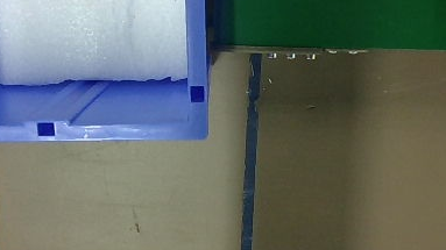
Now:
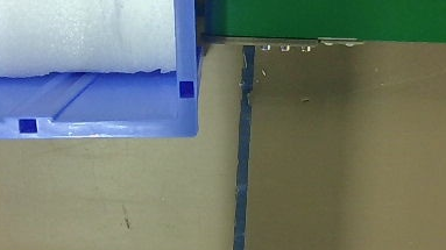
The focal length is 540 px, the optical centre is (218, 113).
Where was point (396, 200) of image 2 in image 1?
[400, 205]
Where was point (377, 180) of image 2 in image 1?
[381, 185]
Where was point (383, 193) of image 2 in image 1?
[387, 198]
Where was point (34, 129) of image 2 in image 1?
[52, 132]
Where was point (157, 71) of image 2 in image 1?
[168, 79]
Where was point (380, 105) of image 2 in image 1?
[383, 111]
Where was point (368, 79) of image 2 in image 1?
[371, 87]
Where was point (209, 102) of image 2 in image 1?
[217, 109]
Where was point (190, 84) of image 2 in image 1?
[201, 89]
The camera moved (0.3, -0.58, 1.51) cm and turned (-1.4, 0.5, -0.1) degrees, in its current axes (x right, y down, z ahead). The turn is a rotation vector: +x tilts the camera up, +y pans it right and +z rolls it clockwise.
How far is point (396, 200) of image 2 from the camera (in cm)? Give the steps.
In image 1: (400, 205)
Lens distortion: small
Without the rotation = (400, 205) rotated by (1.4, -0.5, 0.1) degrees = (394, 192)
Parallax in y = 192 - 200 = -8 px, too small to triangulate
Estimated depth ≈ 48.8 cm
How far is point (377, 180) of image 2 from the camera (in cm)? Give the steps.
In image 1: (381, 185)
Lens distortion: small
Without the rotation = (381, 185) rotated by (1.4, -0.5, 0.1) degrees = (375, 172)
Parallax in y = 172 - 180 = -8 px, too small to triangulate
Estimated depth ≈ 48.2 cm
